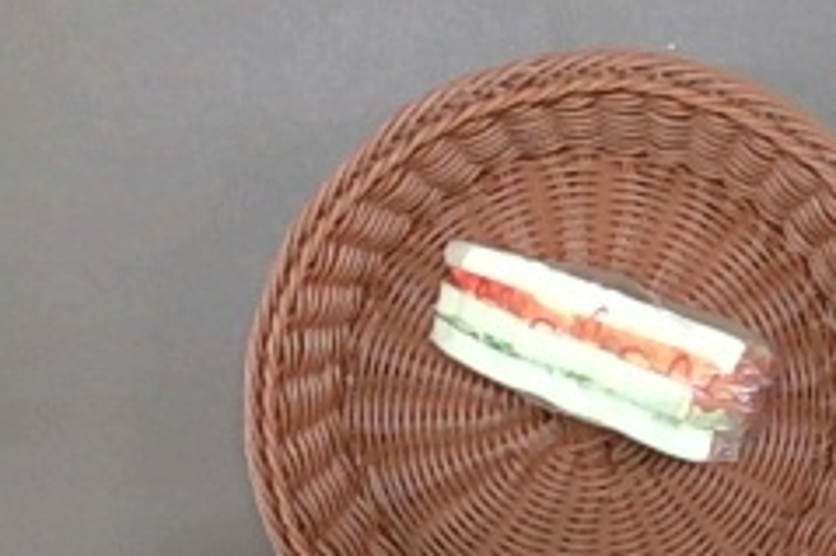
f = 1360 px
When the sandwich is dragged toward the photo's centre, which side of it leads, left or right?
Left.

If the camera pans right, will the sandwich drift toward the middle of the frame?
Yes.

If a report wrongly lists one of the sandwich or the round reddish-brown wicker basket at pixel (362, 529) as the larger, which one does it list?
The sandwich.

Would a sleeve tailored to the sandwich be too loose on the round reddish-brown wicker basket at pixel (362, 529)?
No.

